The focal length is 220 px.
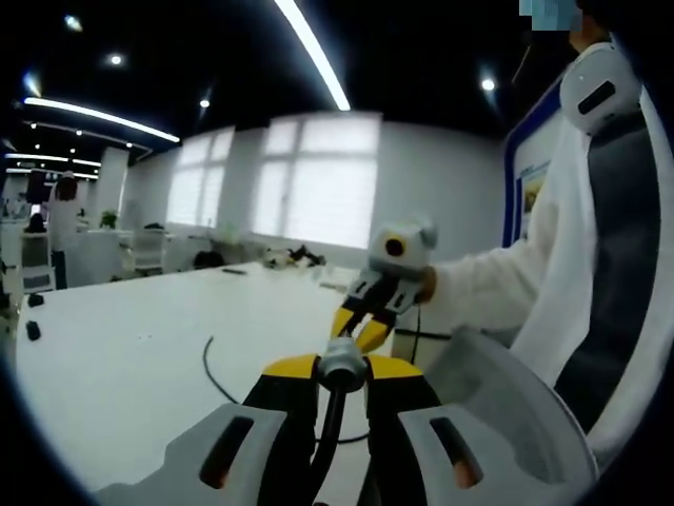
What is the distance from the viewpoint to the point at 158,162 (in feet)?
11.142

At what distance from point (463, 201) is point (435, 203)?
355 millimetres

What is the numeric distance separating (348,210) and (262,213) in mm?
1152

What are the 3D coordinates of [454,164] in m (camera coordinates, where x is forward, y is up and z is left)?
(2.232, 1.048, -1.350)

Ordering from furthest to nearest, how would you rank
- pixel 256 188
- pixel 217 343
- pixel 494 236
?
1. pixel 256 188
2. pixel 494 236
3. pixel 217 343

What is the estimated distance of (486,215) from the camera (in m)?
2.170

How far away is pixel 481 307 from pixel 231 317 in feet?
2.378

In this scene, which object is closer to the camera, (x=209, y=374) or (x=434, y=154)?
(x=209, y=374)

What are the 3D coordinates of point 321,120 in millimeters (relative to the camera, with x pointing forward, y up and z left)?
(2594, 1776, 240)

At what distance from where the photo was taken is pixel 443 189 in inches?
90.08

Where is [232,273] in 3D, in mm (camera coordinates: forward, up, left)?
(1288, -122, 677)

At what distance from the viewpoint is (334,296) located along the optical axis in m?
1.150

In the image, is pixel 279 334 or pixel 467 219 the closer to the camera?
pixel 279 334

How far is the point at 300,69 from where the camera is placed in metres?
1.970

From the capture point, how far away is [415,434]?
0.143 ft

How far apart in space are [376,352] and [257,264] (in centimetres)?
142.5

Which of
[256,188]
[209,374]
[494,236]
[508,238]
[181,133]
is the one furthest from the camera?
[181,133]

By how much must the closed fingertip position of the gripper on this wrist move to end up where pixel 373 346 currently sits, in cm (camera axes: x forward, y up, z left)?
(9.9, -3.6, -3.1)

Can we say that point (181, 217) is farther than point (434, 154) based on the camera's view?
Yes

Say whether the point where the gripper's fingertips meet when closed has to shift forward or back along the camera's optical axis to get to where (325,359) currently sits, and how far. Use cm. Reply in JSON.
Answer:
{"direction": "back", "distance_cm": 2.2}

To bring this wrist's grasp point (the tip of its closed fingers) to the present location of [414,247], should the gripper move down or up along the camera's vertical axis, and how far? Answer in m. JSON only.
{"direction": "up", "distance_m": 0.067}

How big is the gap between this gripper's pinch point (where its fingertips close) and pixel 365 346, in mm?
104

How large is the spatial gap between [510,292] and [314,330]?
1.965 feet

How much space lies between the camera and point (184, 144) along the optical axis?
3.186 meters

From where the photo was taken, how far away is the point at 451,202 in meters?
2.275

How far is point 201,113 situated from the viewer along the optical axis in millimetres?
2721

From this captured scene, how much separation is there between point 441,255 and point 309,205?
5.518ft
